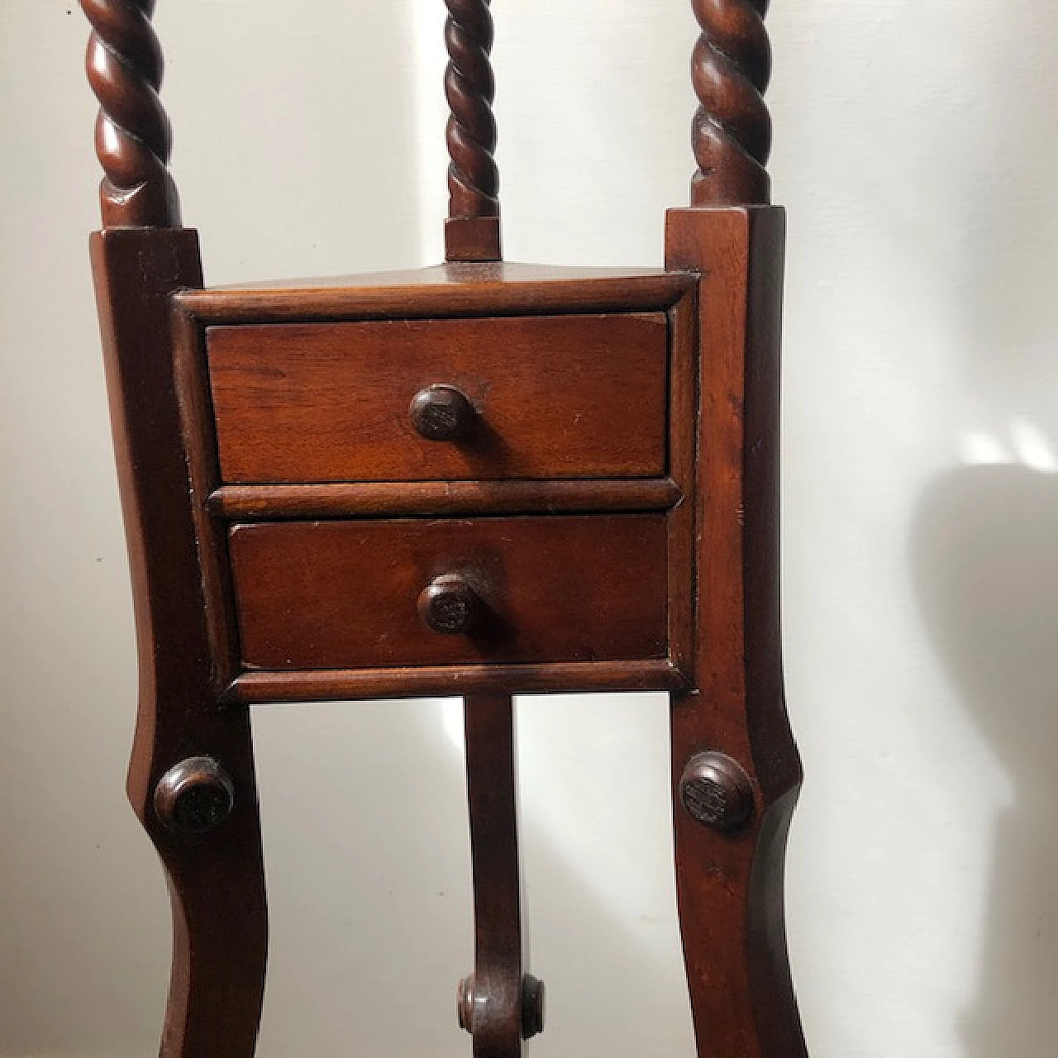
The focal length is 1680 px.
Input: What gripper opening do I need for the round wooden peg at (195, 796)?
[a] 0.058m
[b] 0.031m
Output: [b]
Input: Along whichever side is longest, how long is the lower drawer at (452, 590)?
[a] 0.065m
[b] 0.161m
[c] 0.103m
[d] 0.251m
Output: [b]
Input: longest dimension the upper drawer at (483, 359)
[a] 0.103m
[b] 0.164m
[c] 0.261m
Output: [b]
